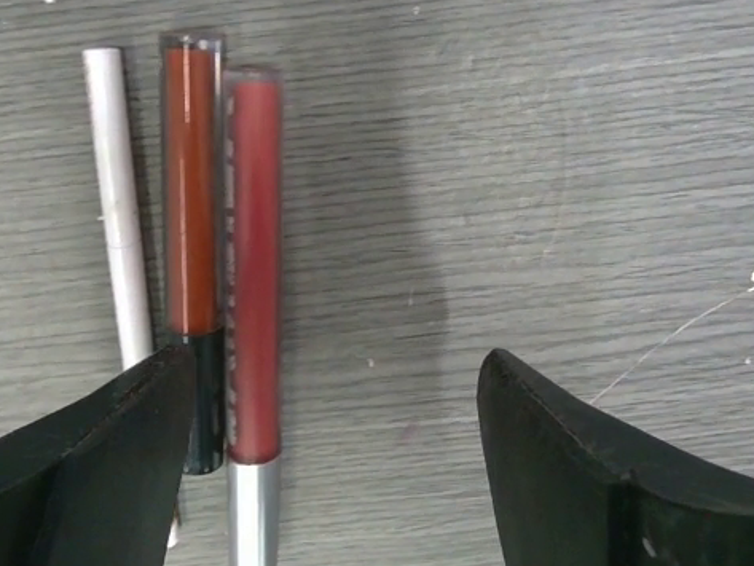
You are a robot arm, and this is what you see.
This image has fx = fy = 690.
Query: After turning this image 90 degrees to the right, is the orange-brown tube in the top or bottom half?
Result: top
Query: To move the orange-brown tube off the picture by the shortest route, should it be slid right or left?
Result: left
